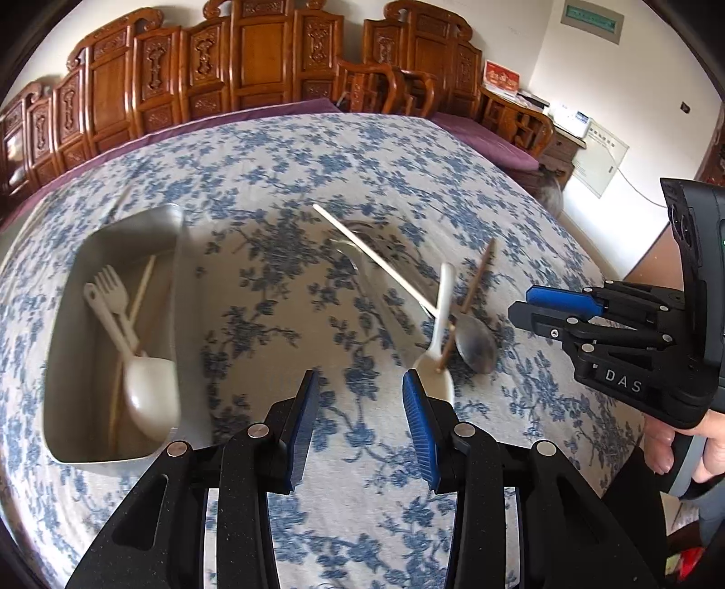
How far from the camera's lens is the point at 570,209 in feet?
4.405

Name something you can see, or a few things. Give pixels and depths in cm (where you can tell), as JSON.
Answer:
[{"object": "grey bin", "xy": [68, 344]}, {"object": "white spoon", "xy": [149, 394], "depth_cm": 13.0}, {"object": "white fork", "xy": [111, 289]}, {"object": "cream spoon", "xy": [441, 326], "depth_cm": 20.7}, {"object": "metal spoon", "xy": [474, 344], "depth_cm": 20.4}]

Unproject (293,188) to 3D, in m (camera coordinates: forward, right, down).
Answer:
(0.312, -0.083, -0.146)

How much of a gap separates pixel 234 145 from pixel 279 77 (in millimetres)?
816

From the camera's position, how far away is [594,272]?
1.062ft

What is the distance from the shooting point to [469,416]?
17.9cm

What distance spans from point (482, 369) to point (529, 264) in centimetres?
17.9

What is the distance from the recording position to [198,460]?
2.60 inches

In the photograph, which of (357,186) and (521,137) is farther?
(521,137)

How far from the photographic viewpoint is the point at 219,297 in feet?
0.682

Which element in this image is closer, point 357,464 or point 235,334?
point 357,464

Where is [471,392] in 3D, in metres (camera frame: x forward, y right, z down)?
(0.191, 0.081, 0.062)

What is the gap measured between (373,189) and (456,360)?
0.776 feet

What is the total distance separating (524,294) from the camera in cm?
26.2

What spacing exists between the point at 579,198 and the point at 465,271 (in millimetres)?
1722

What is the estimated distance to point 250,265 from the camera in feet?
0.760

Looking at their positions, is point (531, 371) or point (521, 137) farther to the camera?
point (521, 137)

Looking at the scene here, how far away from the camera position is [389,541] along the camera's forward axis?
12.3 cm
